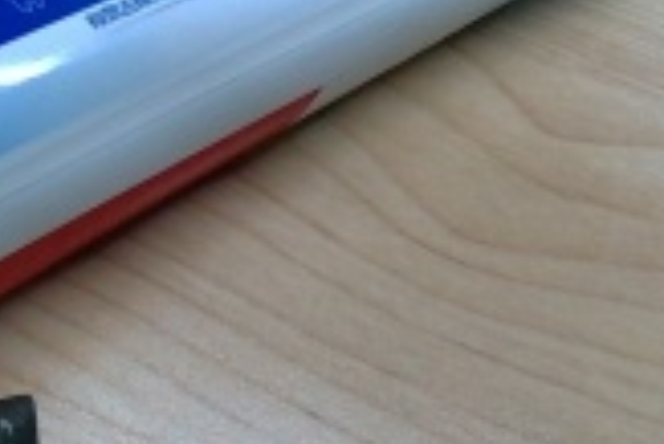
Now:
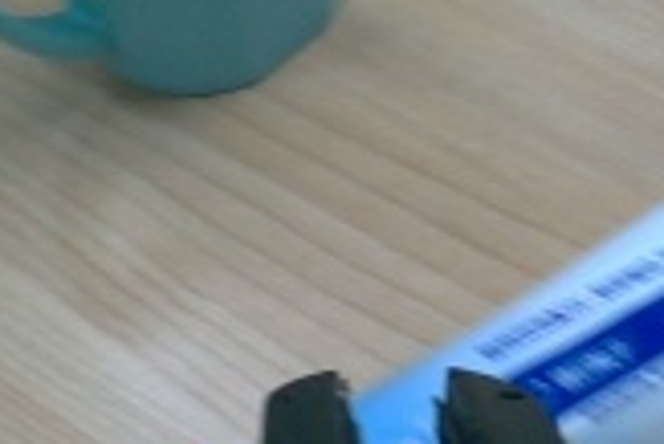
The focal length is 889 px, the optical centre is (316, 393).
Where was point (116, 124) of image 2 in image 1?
out of view
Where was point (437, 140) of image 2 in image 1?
out of view
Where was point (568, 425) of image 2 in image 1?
[63, 31]
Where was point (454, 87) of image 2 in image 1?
out of view
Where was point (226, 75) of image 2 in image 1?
out of view
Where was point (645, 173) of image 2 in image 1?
out of view
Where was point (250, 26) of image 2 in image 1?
out of view
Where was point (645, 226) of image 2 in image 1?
out of view
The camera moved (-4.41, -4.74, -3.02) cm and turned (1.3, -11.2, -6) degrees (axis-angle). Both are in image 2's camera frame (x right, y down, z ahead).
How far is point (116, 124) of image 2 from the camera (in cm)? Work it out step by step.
Same point in image 1: out of view, so can't triangulate
Depth by eye ≈ 23.2 cm
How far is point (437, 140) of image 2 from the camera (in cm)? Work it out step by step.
Same point in image 1: out of view, so can't triangulate
Depth by eye ≈ 21.4 cm
